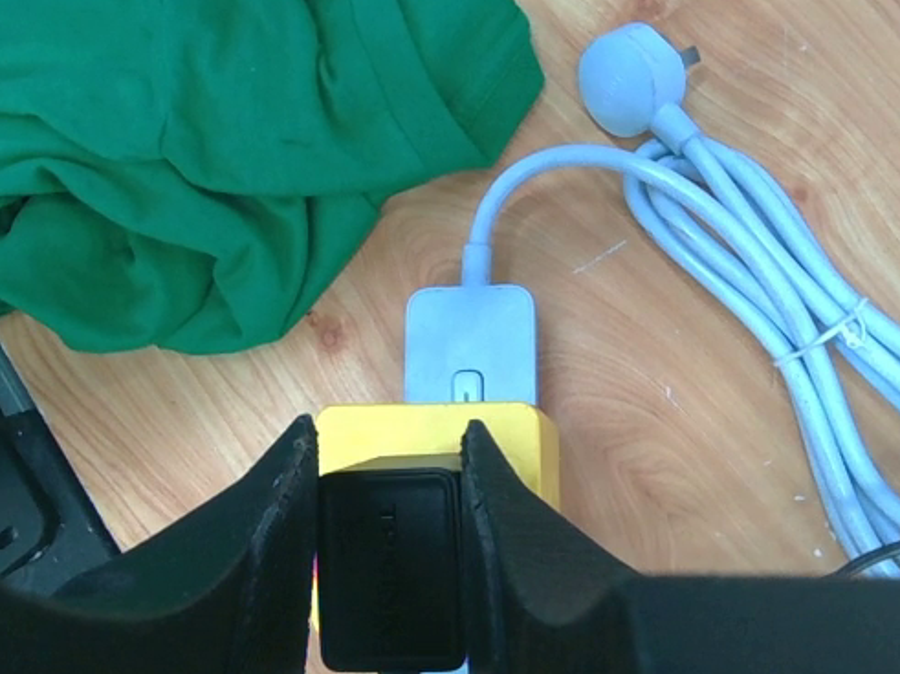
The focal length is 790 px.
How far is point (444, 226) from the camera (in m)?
0.300
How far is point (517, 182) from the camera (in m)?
0.273
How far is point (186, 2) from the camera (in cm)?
29.2
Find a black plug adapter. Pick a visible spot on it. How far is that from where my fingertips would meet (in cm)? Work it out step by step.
Where the fingertips would meet: at (393, 441), depth ~ 14.9 cm
Black plug adapter: at (391, 627), depth ~ 12.3 cm
Forward = object depth - fingertip depth = 12.3 - 14.9 = -2.6 cm
Right of the fingertips ~ 0.1 cm
Down from the fingertips ~ 2.6 cm
Straight-line distance = sqrt(forward**2 + right**2 + down**2) = sqrt((-2.6)**2 + 0.1**2 + 2.6**2) = 3.7 cm
